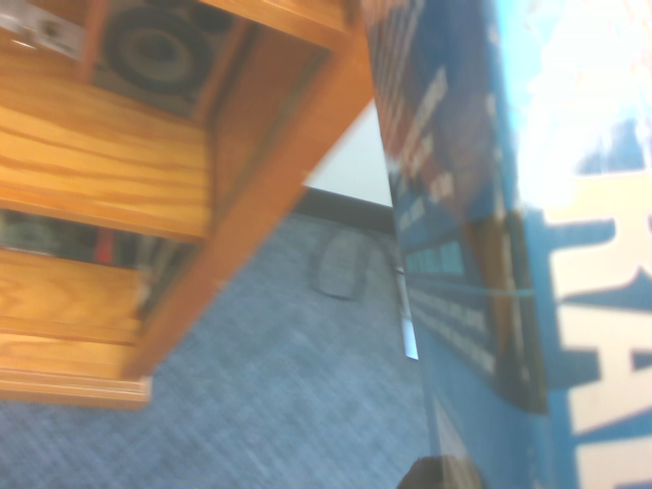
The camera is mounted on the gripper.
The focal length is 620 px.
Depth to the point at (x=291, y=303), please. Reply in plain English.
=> Close to 1.285 m.
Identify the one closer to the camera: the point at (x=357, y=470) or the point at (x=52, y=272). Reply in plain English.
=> The nearer one is the point at (x=52, y=272).
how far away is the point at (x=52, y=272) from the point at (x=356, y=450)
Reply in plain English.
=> Estimated: 0.644 m.
